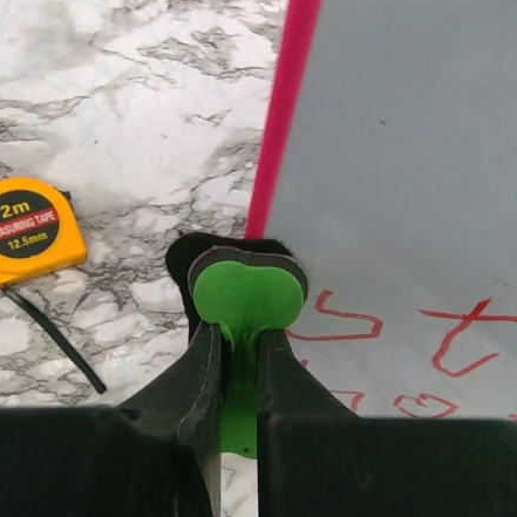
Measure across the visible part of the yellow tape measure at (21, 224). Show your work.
Physical size ≈ 5.7 cm
Edge pixels: (7, 180), (37, 276)
Size in pixels = √((37 − 7)² + (276 − 180)²) = 101 px
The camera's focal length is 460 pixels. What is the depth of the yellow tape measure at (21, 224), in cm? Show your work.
Depth = focal length × physical size ÷ size in pixels = 460 × 5.7 ÷ 101 = 26.0 cm
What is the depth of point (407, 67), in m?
0.089
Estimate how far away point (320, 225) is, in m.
0.130
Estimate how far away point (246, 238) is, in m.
0.142
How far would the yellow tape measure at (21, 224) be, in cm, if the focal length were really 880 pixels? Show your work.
Depth = focal length × physical size ÷ size in pixels = 880 × 5.7 ÷ 101 = 49.7 cm
